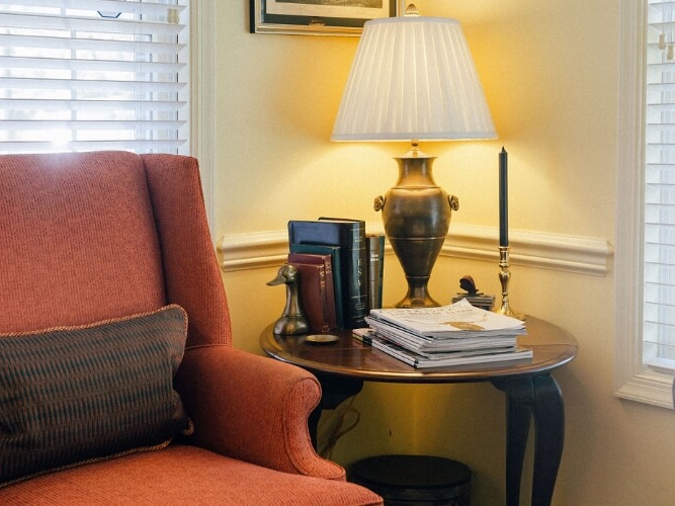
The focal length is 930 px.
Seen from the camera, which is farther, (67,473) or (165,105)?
(165,105)

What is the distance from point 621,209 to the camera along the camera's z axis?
2116mm

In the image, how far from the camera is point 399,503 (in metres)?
2.29

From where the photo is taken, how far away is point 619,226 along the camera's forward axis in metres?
2.12

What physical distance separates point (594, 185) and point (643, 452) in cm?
62

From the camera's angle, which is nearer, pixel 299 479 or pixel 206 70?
pixel 299 479

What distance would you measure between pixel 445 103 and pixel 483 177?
0.40 meters

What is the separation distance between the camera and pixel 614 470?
7.19ft

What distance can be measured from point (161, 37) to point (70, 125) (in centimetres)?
33

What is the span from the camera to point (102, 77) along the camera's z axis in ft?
7.23

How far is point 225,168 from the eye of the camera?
2357mm

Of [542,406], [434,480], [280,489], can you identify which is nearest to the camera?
[280,489]

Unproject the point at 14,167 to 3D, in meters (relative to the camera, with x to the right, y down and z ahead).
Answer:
(-0.63, -0.17, 1.80)

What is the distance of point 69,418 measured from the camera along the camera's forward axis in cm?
160

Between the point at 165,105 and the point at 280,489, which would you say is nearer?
the point at 280,489

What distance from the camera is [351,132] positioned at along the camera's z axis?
2219 millimetres

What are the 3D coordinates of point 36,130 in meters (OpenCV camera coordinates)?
(-0.69, -0.28, 2.12)

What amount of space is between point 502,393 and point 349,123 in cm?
83

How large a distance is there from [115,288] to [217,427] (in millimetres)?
357

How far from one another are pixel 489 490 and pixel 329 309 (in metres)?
0.77

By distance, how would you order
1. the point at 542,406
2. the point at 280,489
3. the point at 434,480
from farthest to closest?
the point at 434,480
the point at 542,406
the point at 280,489

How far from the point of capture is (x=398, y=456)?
258 cm

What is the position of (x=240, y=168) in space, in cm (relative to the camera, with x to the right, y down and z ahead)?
(-25, -22, 238)
